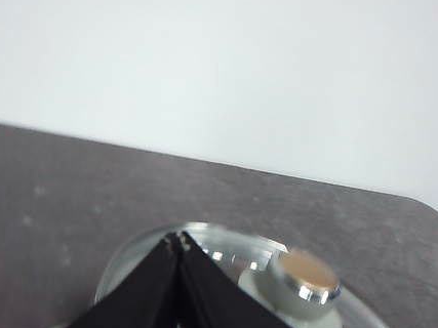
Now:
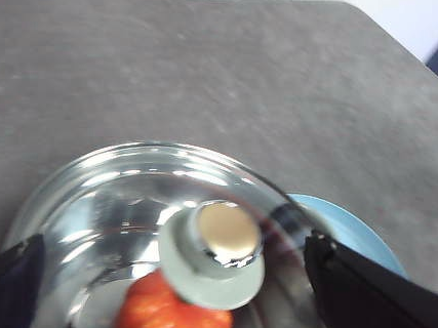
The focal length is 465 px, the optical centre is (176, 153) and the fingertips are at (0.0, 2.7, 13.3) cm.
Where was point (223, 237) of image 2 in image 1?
[304, 274]
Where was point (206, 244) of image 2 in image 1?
[289, 277]
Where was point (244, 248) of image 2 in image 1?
[323, 287]
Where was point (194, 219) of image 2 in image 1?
[277, 259]
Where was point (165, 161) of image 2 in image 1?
[245, 249]
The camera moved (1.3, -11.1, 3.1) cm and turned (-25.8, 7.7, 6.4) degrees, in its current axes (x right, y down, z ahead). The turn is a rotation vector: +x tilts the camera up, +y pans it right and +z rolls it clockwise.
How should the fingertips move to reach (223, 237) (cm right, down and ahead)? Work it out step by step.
In image 1: (304, 274)
Lens distortion: small
With the camera's turn undone = (304, 274) rotated by (25.8, -7.7, -6.4) degrees = (238, 49)
Disparity in y = 49 − 237 = -188 px
Pixels from centre = 49 − 153 = -104 px
Depth = (focal length × move down − pixels from centre × move ahead) ÷ disparity = (465 × (-11.1) − (-104) × 3.1) ÷ (-188) = (-5161.5 − (-322.4)) ÷ (-188) = -4839.1 ÷ (-188) = 25.7 cm
Right of the camera = (x − centre x) × depth ÷ focal length = (223 − 176) × 25.7 ÷ 465 = 2.6 cm
Down from the camera = (y − centre y) × depth ÷ focal length = (237 − 153) × 25.7 ÷ 465 = 4.6 cm
From the fingertips = (right, down, depth) − fingertips = (2.6, 4.6, 25.7) − (0.0, 2.7, 13.3) = (2.6, 1.9, 12.4) cm
Between the fingers? no
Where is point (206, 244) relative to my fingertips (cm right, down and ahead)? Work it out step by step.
In image 1: (289, 277)
Lens distortion: small
With the camera's turn undone = (289, 277) rotated by (25.8, -7.7, -6.4) degrees = (224, 54)
Disparity in y = 54 − 244 = -190 px
Pixels from centre = 54 − 153 = -99 px
Depth = (focal length × move down − pixels from centre × move ahead) ÷ disparity = (465 × (-11.1) − (-99) × 3.1) ÷ (-190) = (-5161.5 − (-306.9)) ÷ (-190) = -4854.6 ÷ (-190) = 25.6 cm
Right of the camera = (x − centre x) × depth ÷ focal length = (206 − 176) × 25.6 ÷ 465 = 1.7 cm
Down from the camera = (y − centre y) × depth ÷ focal length = (244 − 153) × 25.6 ÷ 465 = 5.0 cm
From the fingertips = (right, down, depth) − fingertips = (1.7, 5.0, 25.6) − (0.0, 2.7, 13.3) = (1.7, 2.3, 12.3) cm
Between the fingers? no
